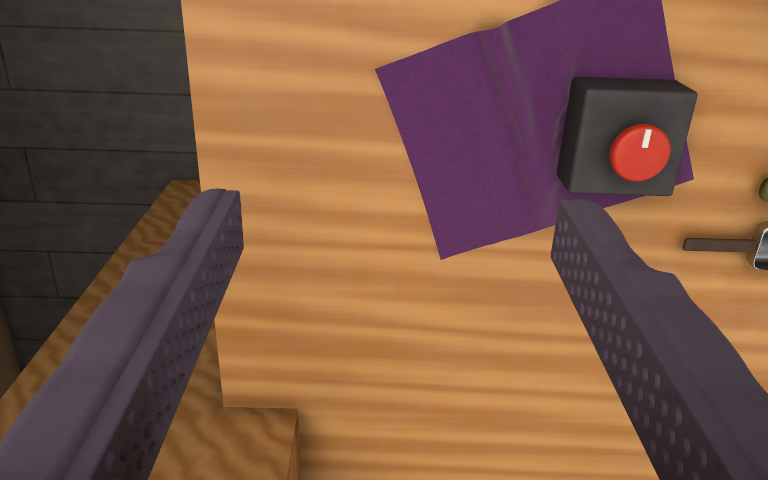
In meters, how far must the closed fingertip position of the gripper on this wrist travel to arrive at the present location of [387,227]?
0.578

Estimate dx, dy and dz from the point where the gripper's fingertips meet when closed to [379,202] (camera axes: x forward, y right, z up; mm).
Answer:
(563, -9, 38)

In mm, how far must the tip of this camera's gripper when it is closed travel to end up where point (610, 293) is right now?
59

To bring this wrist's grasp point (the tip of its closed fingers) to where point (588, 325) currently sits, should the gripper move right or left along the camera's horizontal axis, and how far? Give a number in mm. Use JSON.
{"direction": "right", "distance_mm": 41}

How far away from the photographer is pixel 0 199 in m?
1.597

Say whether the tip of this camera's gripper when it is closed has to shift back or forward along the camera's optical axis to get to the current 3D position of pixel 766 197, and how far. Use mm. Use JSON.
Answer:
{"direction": "forward", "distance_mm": 541}

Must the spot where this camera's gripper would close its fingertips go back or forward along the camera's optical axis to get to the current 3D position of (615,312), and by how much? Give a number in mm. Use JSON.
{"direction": "back", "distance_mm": 43}

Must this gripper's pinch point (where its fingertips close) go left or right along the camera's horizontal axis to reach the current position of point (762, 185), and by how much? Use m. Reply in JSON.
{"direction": "right", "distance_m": 0.413}

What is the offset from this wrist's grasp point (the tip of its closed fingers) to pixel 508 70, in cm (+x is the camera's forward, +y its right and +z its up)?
(48.3, 12.2, 16.7)

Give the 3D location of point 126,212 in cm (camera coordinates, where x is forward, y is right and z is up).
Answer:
(161.4, -64.4, 6.9)

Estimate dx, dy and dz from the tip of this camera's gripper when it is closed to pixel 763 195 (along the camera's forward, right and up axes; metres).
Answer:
(0.542, 0.414, 0.045)

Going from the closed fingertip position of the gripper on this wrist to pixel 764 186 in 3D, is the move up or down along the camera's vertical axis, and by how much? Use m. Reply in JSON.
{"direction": "up", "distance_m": 0.054}

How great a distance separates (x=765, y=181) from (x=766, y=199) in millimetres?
20

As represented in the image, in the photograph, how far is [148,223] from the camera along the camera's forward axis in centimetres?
135.5

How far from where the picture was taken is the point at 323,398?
0.861 metres

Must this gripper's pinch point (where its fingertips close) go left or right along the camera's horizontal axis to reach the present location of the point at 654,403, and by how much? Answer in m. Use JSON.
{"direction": "right", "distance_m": 0.041}

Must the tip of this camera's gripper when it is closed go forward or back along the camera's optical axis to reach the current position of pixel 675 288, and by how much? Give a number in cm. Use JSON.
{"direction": "back", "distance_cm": 4.3}

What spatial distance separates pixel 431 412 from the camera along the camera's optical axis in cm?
87.3
